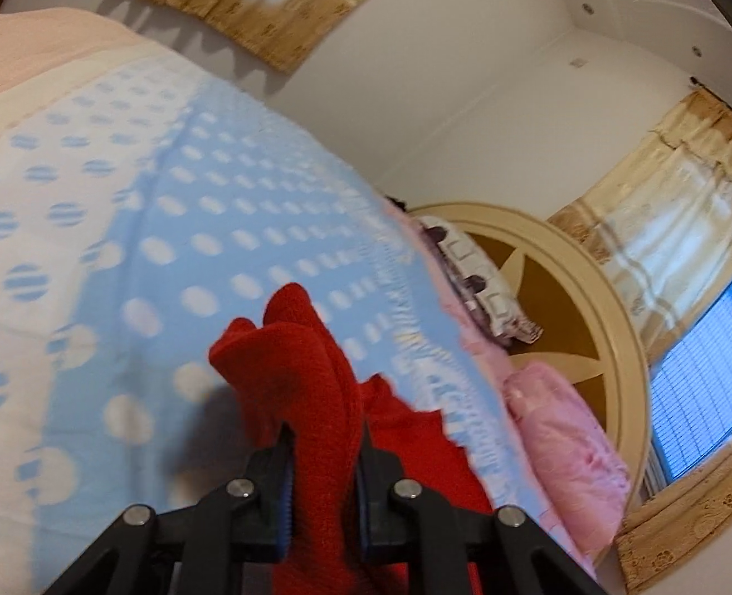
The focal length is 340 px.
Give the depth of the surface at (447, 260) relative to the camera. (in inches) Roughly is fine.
42 inches.
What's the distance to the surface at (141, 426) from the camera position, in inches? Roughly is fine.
The surface at (141, 426) sits about 5 inches away.
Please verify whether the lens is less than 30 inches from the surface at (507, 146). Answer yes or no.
No.
